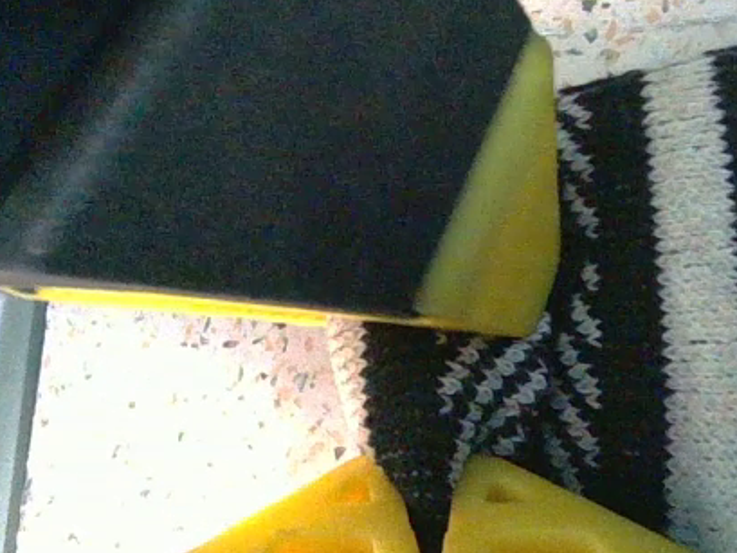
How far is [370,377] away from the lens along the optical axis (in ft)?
0.299

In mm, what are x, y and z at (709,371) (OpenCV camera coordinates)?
(43, 12, 86)

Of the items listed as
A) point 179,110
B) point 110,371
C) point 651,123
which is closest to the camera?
point 179,110

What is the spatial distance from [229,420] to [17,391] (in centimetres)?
8.5

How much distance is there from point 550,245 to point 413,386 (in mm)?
26

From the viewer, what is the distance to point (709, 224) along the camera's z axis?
89 mm

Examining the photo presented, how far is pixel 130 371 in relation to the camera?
17.2 cm

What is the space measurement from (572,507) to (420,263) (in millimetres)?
32

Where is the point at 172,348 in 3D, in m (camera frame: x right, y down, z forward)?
(-0.044, 0.016, 0.164)

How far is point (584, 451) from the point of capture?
3.66 inches

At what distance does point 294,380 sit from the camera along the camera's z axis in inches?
5.50

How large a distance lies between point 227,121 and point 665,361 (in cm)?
6.5

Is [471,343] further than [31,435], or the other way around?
[31,435]

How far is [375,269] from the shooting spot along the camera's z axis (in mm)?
64

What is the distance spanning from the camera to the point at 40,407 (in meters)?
0.192

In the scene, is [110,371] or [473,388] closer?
[473,388]

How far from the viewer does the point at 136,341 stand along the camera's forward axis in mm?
173

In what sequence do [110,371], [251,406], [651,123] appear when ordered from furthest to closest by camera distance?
[110,371], [251,406], [651,123]

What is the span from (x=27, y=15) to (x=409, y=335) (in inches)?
2.17

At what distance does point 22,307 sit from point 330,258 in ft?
0.580

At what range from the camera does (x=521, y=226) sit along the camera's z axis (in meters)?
0.081

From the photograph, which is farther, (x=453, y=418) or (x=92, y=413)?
(x=92, y=413)

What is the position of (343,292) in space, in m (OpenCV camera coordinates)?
(-0.002, 0.001, 0.062)
